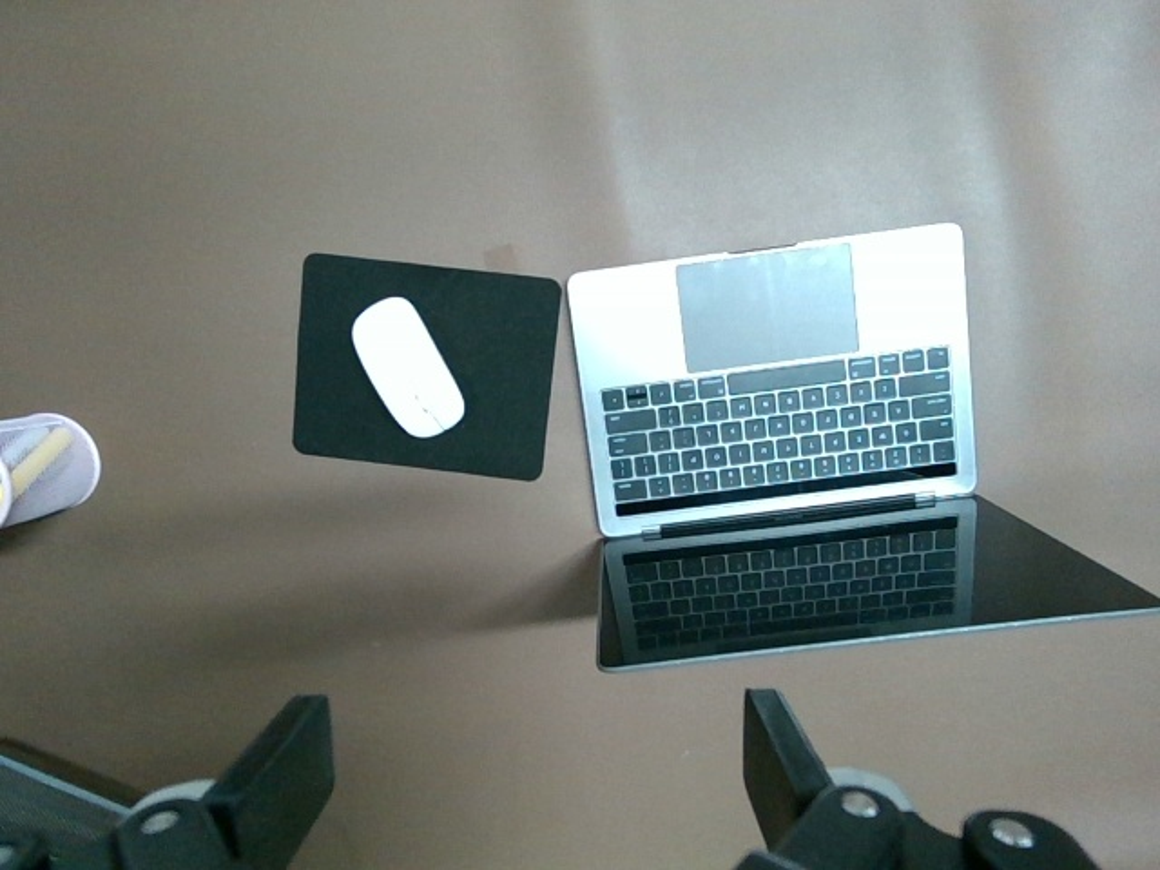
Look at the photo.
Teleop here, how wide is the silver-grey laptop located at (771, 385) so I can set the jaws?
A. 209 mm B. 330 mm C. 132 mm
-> A.
